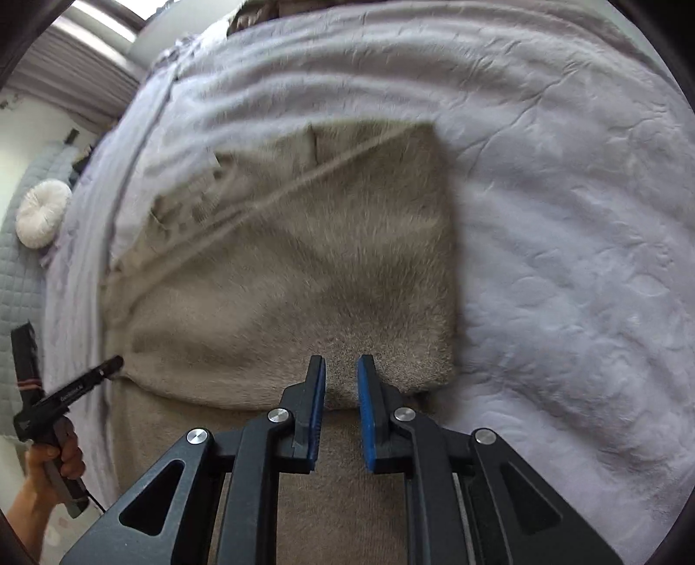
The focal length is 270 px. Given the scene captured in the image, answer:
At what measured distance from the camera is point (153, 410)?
205 mm

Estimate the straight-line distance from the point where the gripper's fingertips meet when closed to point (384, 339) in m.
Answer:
0.028

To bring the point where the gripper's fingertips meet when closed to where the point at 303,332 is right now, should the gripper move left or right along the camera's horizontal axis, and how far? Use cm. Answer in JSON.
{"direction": "left", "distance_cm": 2.4}

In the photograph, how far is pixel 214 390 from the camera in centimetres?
17.2

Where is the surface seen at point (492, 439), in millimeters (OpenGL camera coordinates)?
(45, -42, -62)

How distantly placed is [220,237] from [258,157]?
0.077 metres

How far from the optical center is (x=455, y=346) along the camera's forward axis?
0.129 meters

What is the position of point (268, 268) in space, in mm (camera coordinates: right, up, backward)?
(-50, 20, -176)

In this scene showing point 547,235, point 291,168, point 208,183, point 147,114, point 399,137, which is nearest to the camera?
point 547,235

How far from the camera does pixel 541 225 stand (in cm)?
11.9

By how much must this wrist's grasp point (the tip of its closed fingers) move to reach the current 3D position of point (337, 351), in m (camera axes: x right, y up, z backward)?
(-0.003, 0.007, -0.019)

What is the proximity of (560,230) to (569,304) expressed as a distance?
4.4cm

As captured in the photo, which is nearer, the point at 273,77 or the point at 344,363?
the point at 344,363

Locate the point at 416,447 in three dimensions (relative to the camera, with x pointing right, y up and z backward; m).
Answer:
(0.020, -0.041, -0.063)

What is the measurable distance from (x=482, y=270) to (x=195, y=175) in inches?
11.30

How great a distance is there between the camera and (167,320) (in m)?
0.209

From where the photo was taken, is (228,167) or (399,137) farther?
(228,167)

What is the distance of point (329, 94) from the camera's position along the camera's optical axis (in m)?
0.194

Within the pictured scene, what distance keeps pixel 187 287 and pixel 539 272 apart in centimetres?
26.2

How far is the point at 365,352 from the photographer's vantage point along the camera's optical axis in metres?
0.142

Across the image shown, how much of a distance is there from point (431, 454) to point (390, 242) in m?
0.109

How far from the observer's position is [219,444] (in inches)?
2.64

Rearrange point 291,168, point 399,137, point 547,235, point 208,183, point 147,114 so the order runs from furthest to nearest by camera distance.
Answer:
1. point 147,114
2. point 208,183
3. point 291,168
4. point 399,137
5. point 547,235

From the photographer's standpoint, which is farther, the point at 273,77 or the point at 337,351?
the point at 273,77

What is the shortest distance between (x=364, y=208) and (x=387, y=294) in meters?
0.055

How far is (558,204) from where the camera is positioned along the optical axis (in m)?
0.115

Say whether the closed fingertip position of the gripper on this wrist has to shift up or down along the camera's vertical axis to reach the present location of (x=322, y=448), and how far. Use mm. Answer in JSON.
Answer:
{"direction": "down", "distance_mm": 47}
